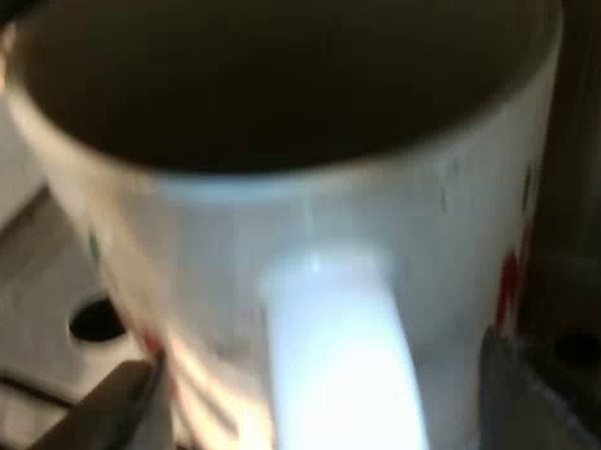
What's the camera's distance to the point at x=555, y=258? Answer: Approx. 0.199 meters.
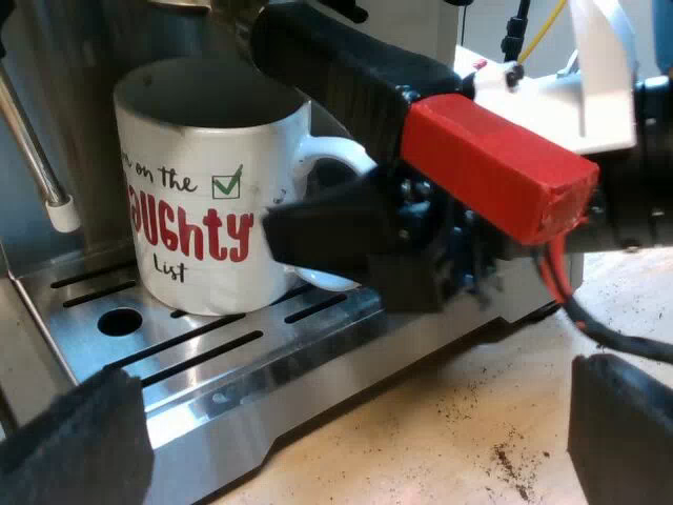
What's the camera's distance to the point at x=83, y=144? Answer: Approx. 0.295 meters.
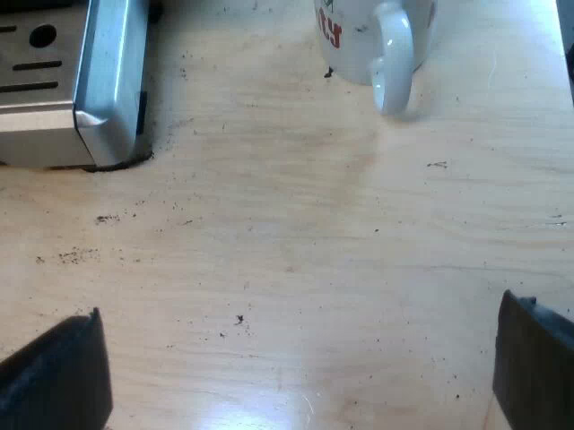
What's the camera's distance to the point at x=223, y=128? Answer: Approx. 0.398 meters.
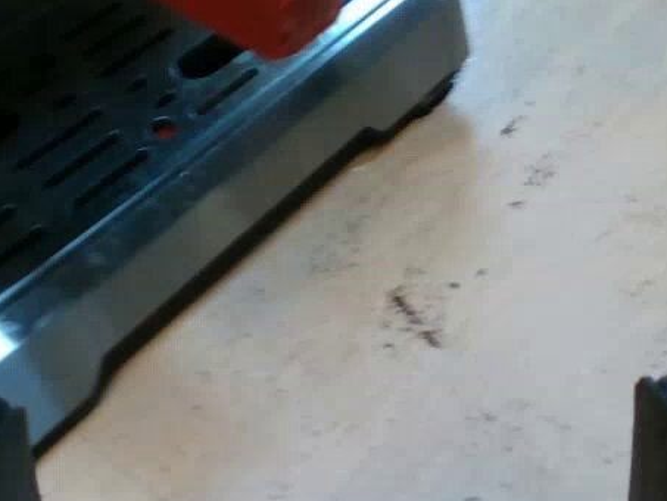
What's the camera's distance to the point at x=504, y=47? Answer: Approx. 0.454 meters.
